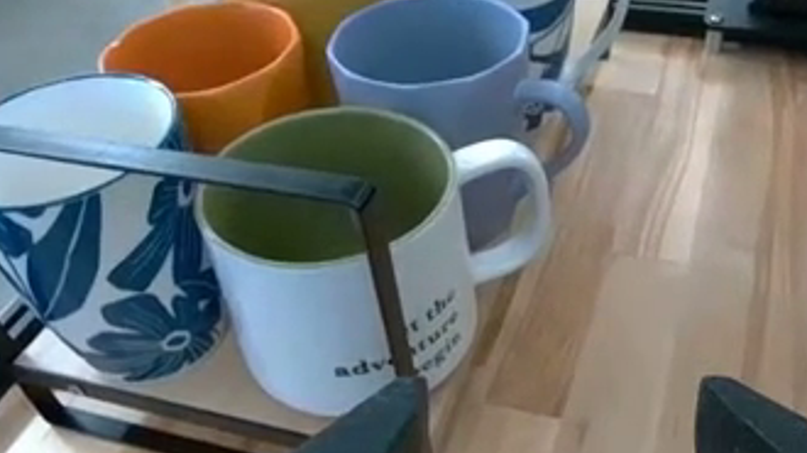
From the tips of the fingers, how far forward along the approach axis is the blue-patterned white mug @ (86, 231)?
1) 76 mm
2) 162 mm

2) 162 mm

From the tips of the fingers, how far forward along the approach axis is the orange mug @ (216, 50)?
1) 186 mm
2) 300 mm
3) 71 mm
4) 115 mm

2) 300 mm

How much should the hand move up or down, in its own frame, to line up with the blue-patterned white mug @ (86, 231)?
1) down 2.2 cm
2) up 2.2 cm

1) down 2.2 cm

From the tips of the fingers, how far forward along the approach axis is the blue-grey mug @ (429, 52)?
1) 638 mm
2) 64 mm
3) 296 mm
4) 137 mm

3) 296 mm

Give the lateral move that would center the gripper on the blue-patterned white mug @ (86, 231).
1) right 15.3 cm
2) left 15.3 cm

2) left 15.3 cm

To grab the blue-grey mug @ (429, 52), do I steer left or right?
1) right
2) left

2) left

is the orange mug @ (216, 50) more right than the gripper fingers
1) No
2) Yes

1) No

